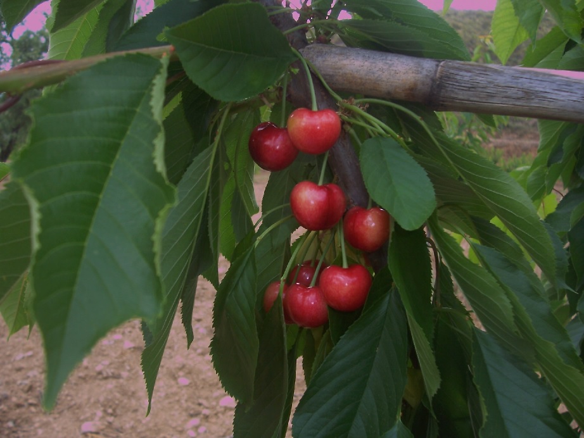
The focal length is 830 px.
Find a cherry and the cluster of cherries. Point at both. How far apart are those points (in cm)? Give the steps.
Cherry: pixel (317, 204), depth ≈ 37.1 cm
Cluster of cherries: pixel (317, 218), depth ≈ 37.4 cm
Difference across the image ≈ 0.6 cm
Depth difference = 37.4 - 37.1 = 0.3 cm
Straight-line distance = √(difference across the image² + depth difference²) = √(0.6² + 0.3²) = 0.7 cm
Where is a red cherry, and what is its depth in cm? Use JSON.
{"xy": [313, 130], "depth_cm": 36.3}
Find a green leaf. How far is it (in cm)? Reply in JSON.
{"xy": [96, 207], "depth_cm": 26.3}
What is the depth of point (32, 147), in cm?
26.3
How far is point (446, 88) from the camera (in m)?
0.369
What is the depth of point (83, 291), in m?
0.249
